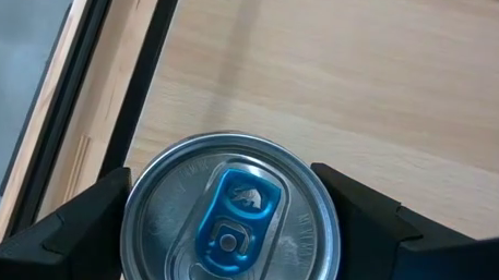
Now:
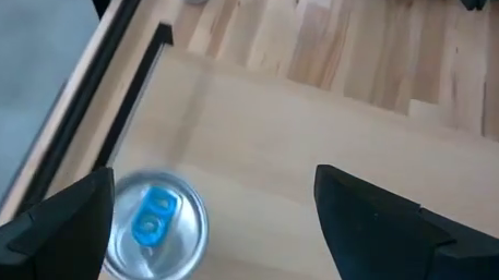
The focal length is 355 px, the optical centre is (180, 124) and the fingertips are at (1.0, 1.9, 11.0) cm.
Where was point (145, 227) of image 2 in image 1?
[220, 244]
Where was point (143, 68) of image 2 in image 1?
out of view
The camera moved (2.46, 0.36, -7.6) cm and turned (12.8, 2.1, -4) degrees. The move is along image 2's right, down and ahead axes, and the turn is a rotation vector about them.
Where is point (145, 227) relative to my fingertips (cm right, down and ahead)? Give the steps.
Same point in image 1: (220, 244)
Lens distortion: small
Corrected for the turn = (220, 244) rotated by (-12.8, -2.1, 4) degrees = (198, 343)
Shift in y = 343 - 227 = 116 px
Pixels from centre = 343 - 124 = 219 px
Depth = (focal length * move down - pixels from centre * move ahead) / shift = (355 * 0.36 - 219 * (-7.6)) / 116 = (127.8 - (-1664.4)) / 116 = 1792.2 / 116 = 15.5 cm
Right of the camera = (x - centre x) * depth / focal length = (145 - 180) * 15.5 / 355 = -1.5 cm
Down from the camera = (y - centre y) * depth / focal length = (227 - 124) * 15.5 / 355 = 4.5 cm
Offset = (right, down, depth) - fingertips = (-1.5, 4.5, 15.5) - (1.0, 1.9, 11.0) = (-2.5, 2.6, 4.5) cm
Between the fingers? no
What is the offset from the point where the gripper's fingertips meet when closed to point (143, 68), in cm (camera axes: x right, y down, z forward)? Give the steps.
Same point in image 1: out of view, so can't triangulate
Estimated depth ~ 35.0 cm
Right of the camera = (x - centre x) * depth / focal length = (143 - 180) * 35.0 / 355 = -3.6 cm
Down from the camera = (y - centre y) * depth / focal length = (68 - 124) * 35.0 / 355 = -5.5 cm
Offset = (right, down, depth) - fingertips = (-3.6, -5.5, 35.0) - (1.0, 1.9, 11.0) = (-4.6, -7.4, 24.0) cm
Between the fingers? no
